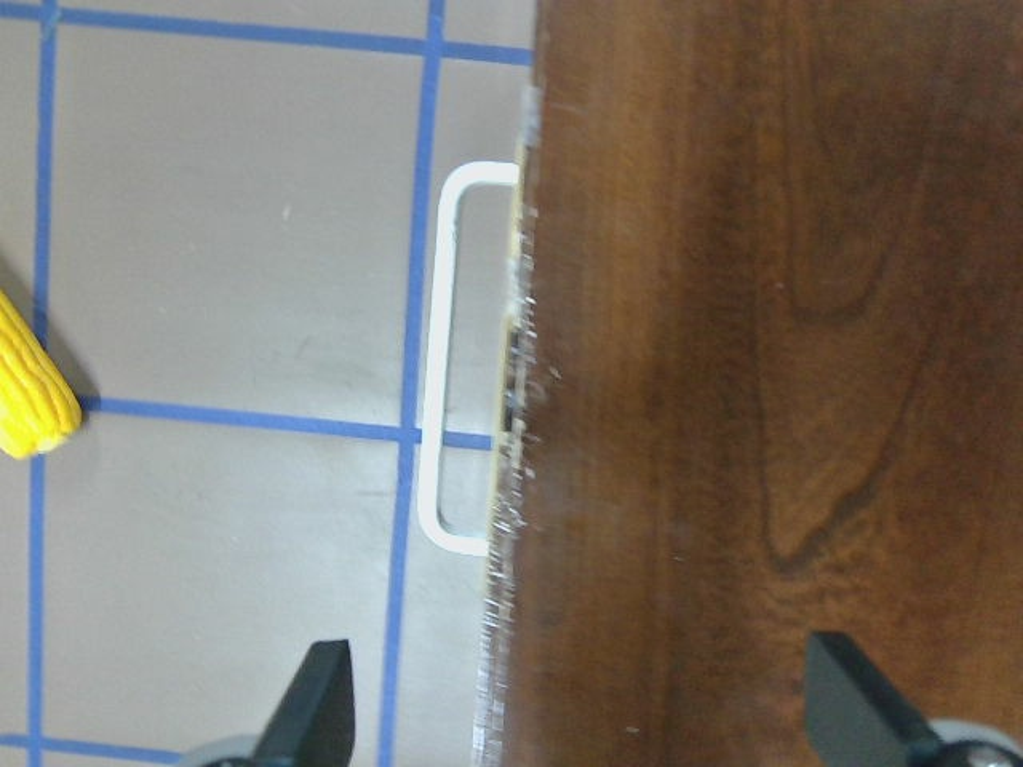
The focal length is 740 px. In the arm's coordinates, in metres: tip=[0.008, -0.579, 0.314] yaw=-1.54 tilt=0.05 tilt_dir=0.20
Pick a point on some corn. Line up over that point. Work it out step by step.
Corn: at (40, 414)
Going straight down, the gripper lands at: (555, 527)
Offset right in the picture ≈ -0.301 m
Offset up in the picture ≈ 0.028 m
Picture right, in the arm's axes = (cos(yaw), sin(yaw)) = (cos(-1.54), sin(-1.54)) = (0.031, -1.000)
Picture up, in the arm's axes = (-sin(yaw), cos(yaw)) = (1.000, 0.031)
Move = offset right × picture right + offset up × picture up = -0.301 × (0.031, -1.000) + 0.028 × (1.000, 0.031) = (0.019, 0.302) m
New position = tip + move = (0.008, -0.579) + (0.019, 0.302) = (0.027, -0.277) m
Distance to move = √(0.019² + 0.302²) = 0.303 m
Already lined up (within 0.02 m)? 0.303 ≥ 0.02, so no
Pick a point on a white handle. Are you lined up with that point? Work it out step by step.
White handle: at (473, 174)
Going straight down, the gripper lands at: (555, 527)
Offset right in the picture ≈ -0.041 m
Offset up in the picture ≈ 0.169 m
Picture right, in the arm's axes = (cos(yaw), sin(yaw)) = (cos(-1.54), sin(-1.54)) = (0.031, -1.000)
Picture up, in the arm's axes = (-sin(yaw), cos(yaw)) = (1.000, 0.031)
Move = offset right × picture right + offset up × picture up = -0.041 × (0.031, -1.000) + 0.169 × (1.000, 0.031) = (0.168, 0.046) m
New position = tip + move = (0.008, -0.579) + (0.168, 0.046) = (0.176, -0.533) m
Distance to move = √(0.168² + 0.046²) = 0.174 m
Lined up (within 0.02 m)? 0.174 ≥ 0.02, so no
